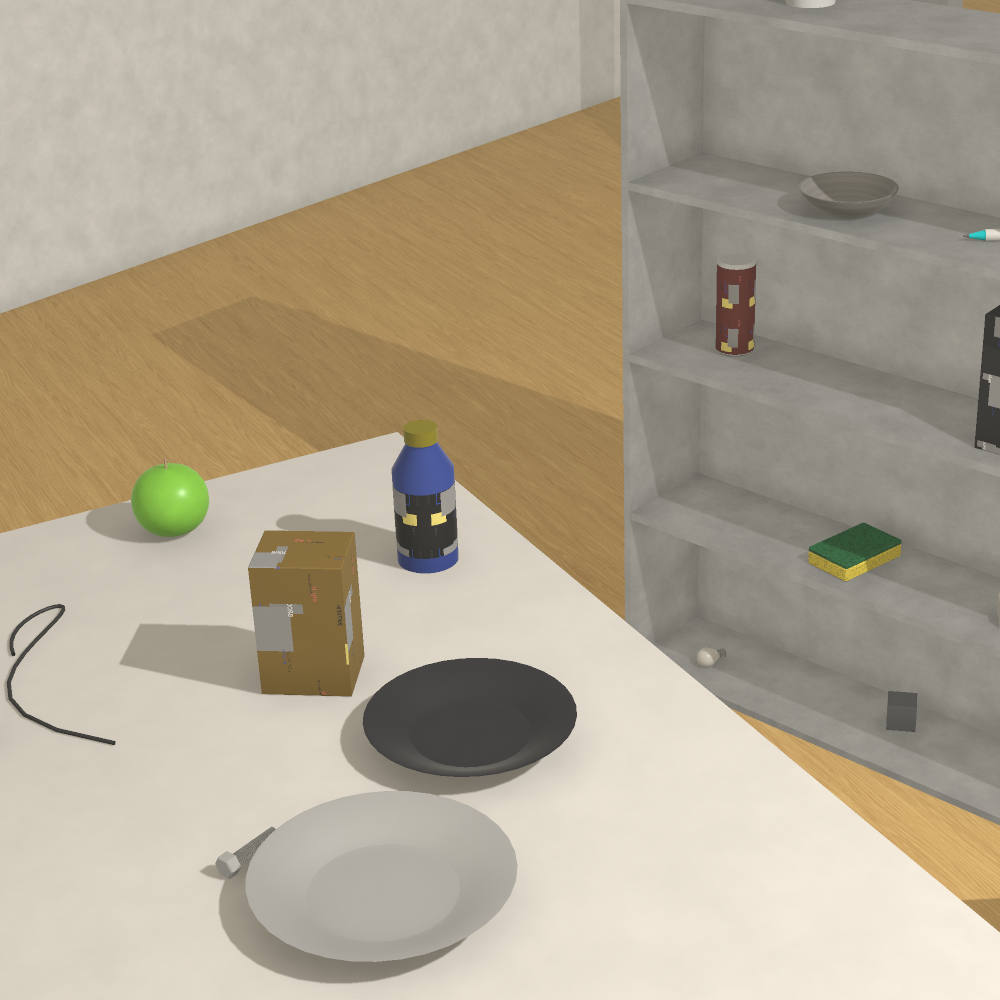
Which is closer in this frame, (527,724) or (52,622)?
(527,724)

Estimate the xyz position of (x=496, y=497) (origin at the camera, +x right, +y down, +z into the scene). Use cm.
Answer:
(-0.6, -0.4, 344.3)

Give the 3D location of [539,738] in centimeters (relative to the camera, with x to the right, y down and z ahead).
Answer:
(3.0, 18.3, 149.4)

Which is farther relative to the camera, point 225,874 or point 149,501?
point 149,501

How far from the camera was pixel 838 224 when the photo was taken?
2408mm

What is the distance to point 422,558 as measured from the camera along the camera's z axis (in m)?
1.742

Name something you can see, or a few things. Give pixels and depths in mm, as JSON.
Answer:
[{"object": "bottle", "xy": [424, 502], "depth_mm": 1716}]

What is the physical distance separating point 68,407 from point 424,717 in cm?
248.7

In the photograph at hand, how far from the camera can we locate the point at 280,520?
1852mm

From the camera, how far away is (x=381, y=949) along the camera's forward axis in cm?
127.7

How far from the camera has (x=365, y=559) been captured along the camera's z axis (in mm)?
1777

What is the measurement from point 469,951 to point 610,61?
4648 mm

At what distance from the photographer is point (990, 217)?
241.0cm

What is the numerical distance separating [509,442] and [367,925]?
2.368 metres

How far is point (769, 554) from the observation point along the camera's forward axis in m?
2.688

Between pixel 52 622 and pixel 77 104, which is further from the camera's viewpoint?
pixel 77 104

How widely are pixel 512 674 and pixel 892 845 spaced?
1.127 ft

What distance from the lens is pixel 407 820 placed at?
4.597ft
